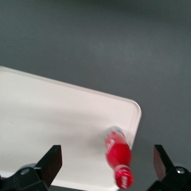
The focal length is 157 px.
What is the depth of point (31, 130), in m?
0.374
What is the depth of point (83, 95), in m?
0.382
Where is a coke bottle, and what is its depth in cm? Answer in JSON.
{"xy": [118, 165], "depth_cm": 25.3}
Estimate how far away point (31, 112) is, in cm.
37.0
